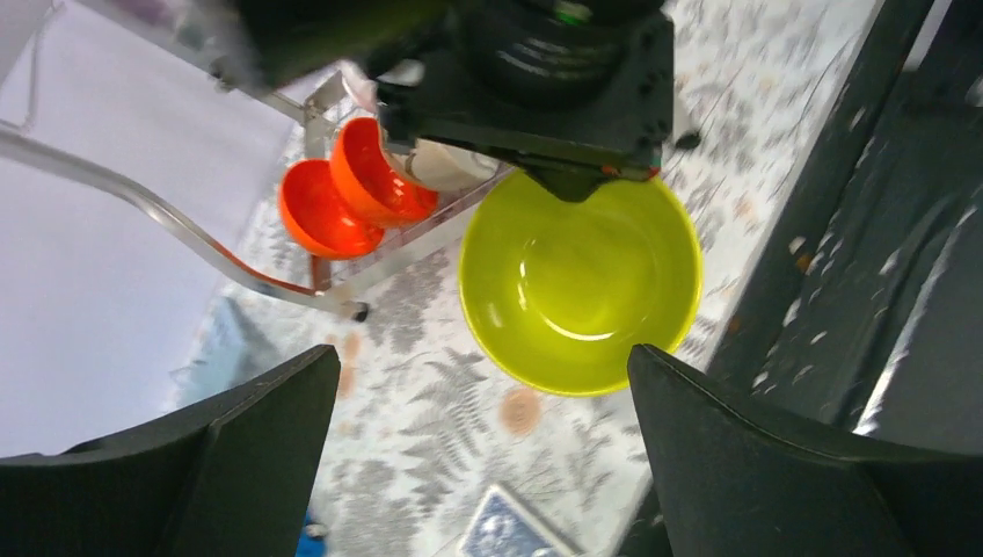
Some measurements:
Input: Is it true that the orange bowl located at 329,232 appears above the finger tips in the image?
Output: Yes.
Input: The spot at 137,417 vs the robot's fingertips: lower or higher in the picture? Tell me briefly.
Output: The spot at 137,417 is lower in the picture.
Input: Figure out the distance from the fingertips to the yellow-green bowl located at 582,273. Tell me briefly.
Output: 134 mm.
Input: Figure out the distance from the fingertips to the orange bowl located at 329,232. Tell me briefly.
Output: 373 mm.
